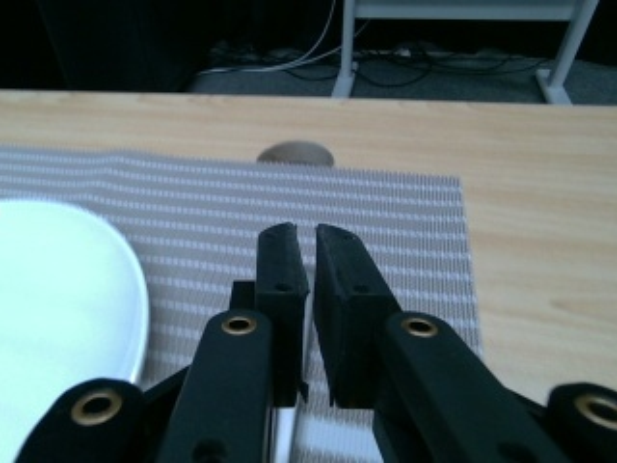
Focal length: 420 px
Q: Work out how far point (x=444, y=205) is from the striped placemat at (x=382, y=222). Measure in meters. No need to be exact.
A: 0.04 meters.
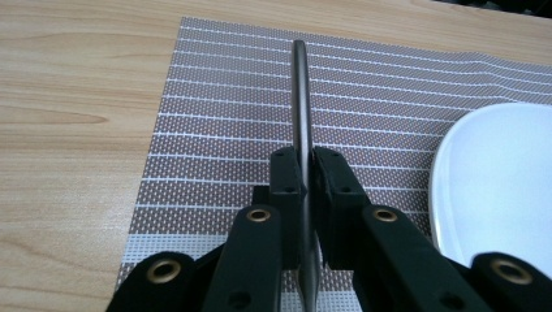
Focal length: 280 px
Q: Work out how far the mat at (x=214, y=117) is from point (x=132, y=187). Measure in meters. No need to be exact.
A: 0.05 meters.
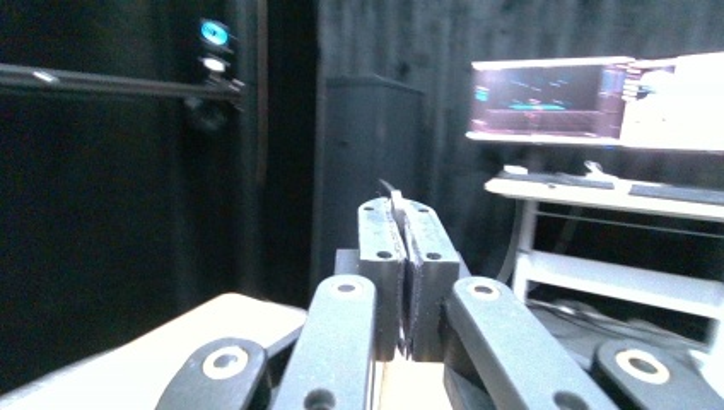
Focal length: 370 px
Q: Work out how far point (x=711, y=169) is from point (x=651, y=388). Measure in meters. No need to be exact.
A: 1.96 meters.
